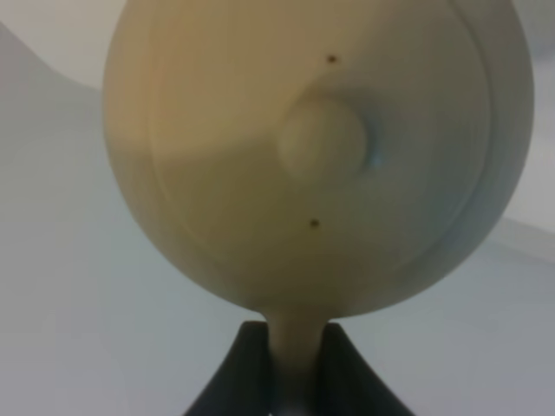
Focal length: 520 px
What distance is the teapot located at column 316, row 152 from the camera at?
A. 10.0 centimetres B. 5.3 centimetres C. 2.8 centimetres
A
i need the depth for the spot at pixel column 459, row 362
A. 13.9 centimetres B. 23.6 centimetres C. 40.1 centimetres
C
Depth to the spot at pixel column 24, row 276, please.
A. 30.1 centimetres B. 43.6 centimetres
B
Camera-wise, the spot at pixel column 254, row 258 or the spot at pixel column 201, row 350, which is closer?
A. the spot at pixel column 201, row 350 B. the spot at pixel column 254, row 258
B
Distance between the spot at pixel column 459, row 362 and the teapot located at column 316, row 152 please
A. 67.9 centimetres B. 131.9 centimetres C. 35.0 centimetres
C
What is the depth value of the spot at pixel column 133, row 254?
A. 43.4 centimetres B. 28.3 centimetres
A
